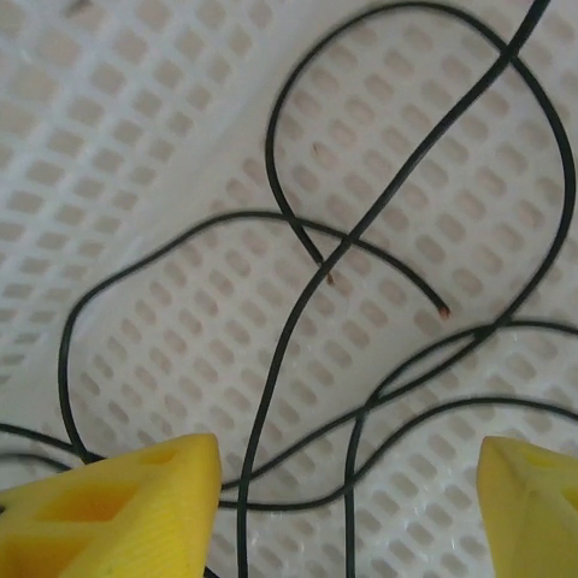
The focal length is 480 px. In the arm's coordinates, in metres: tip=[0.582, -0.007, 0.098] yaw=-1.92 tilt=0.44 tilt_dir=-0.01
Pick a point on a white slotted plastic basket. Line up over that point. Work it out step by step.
White slotted plastic basket: pixel (113, 117)
Spot straight below the gripper: (379, 378)
Gap right in the image: about -0.075 m
Gap up in the image: about 0.081 m
Image right, in the arm's axes = (cos(yaw), sin(yaw)) = (cos(-1.92), sin(-1.92)) = (-0.342, -0.940)
Image up, in the arm's axes = (-sin(yaw), cos(yaw)) = (0.940, -0.342)
Move = gap right * image right + gap up * image up = -0.075 * (-0.342, -0.940) + 0.081 * (0.940, -0.342) = (0.102, 0.043) m
New position = tip + move = (0.582, -0.007) + (0.102, 0.043) = (0.684, 0.036) m
Distance to move = sqrt(0.102^2 + 0.043^2) = 0.111 m
Lined up before moving (within 0.02 m)? 0.111 >= 0.02, so no
